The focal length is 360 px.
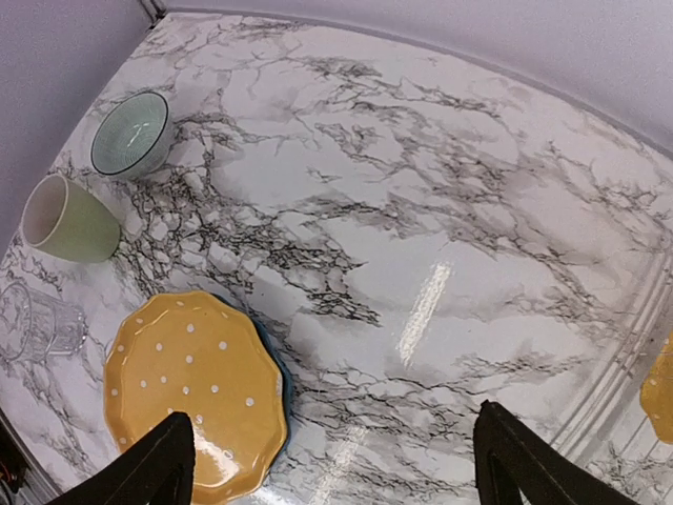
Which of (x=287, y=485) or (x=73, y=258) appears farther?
(x=73, y=258)

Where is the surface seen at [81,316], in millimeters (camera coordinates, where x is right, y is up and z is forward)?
(-293, -78, 359)

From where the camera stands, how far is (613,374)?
25.1 cm

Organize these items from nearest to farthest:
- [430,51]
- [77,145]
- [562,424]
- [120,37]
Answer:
1. [562,424]
2. [430,51]
3. [77,145]
4. [120,37]

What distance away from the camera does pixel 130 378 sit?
30.2cm

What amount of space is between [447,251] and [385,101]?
0.18m

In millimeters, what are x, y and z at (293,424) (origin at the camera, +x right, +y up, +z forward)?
(-29, -151, 291)

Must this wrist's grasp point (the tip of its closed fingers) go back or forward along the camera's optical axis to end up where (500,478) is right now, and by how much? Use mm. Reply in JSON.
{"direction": "back", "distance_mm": 17}

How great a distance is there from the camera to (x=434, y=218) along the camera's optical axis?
32.5 centimetres

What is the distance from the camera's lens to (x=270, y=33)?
44.2 cm

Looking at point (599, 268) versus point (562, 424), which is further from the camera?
point (599, 268)

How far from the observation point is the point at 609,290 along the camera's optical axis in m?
0.27

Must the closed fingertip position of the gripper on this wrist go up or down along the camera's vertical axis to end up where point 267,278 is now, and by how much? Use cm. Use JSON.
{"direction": "up", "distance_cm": 2.6}

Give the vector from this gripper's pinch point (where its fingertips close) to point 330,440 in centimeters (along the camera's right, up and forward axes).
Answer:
(0.1, -11.0, 18.8)

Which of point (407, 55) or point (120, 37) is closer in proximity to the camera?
point (407, 55)

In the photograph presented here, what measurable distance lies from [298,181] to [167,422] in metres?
0.30

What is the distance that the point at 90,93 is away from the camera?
0.52m

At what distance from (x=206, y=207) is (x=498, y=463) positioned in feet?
1.17

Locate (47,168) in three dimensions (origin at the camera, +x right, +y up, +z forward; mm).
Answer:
(-493, 143, 497)

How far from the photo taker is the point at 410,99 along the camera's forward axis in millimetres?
369

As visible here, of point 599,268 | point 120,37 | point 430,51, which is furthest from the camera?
point 120,37

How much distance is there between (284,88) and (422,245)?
0.25 m

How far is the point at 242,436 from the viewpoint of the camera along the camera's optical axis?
0.873ft

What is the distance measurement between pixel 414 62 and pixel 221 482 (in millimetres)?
480

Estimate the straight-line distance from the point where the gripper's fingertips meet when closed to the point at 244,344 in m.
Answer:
0.21

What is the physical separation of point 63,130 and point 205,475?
23.43 inches

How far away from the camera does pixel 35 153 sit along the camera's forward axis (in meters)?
0.47
